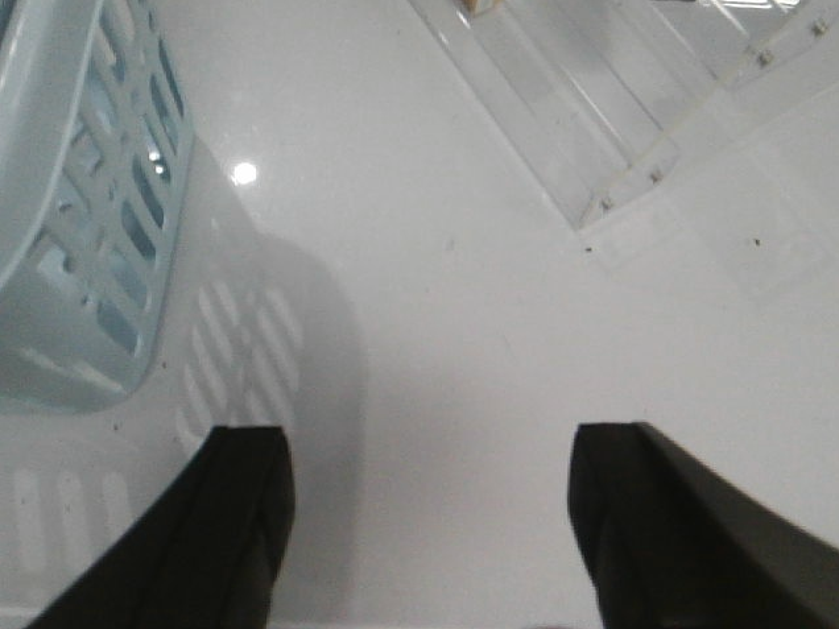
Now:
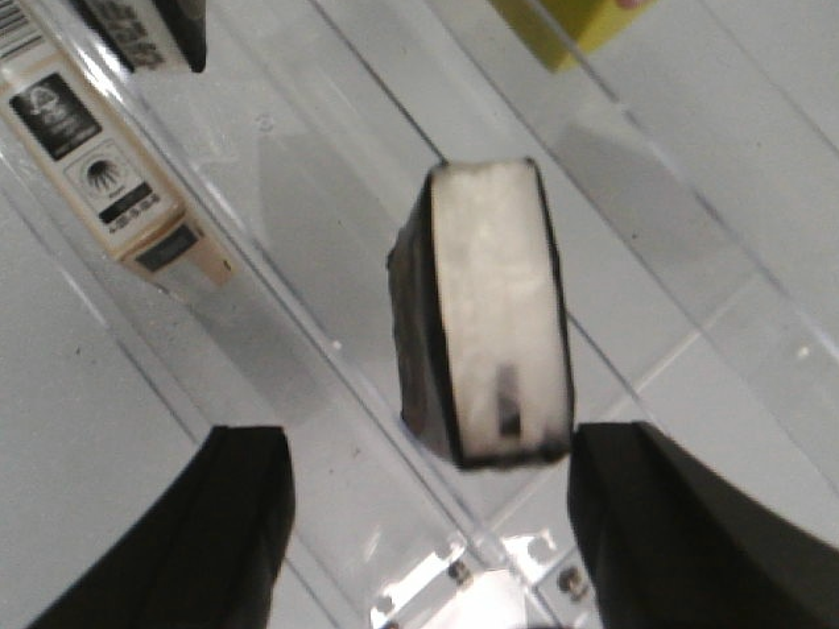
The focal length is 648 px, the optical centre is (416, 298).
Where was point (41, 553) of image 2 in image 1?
[361, 144]
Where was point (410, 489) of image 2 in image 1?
[611, 150]
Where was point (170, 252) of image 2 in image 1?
out of view
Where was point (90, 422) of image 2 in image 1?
[399, 78]
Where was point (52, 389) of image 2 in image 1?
[378, 57]
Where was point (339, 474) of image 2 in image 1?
[561, 132]
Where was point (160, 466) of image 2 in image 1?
[441, 108]
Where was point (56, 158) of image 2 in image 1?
out of view
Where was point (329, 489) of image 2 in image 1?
[553, 140]
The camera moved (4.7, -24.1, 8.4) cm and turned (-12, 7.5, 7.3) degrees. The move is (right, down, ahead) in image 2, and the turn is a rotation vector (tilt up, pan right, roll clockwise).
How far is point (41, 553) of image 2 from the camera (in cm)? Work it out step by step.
Same point in image 1: (361, 144)
Lens distortion: small
Corrected for the turn = (361, 144) rotated by (12, -7.5, -7.3) degrees = (236, 1)
Parallax in y = 1 − 553 = -552 px
Pixels from centre = 1 − 298 = -297 px
Depth = (focal length × move down − pixels from centre × move ahead) / parallax = (648 × (-24.1) − (-297) × 8.4) / (-552) = (-15616.8 − (-2494.8)) / (-552) = -13122 / (-552) = 23.8 cm
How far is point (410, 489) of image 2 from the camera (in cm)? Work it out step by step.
Same point in image 1: (611, 150)
Lens distortion: small
Corrected for the turn = (611, 150) rotated by (12, -7.5, -7.3) degrees = (503, -15)
Parallax in y = -15 − 489 = -504 px
Pixels from centre = -15 − 298 = -313 px
Depth = (focal length × move down − pixels from centre × move ahead) / parallax = (648 × (-24.1) − (-313) × 8.4) / (-504) = (-15616.8 − (-2629.2)) / (-504) = -12987.6 / (-504) = 25.8 cm
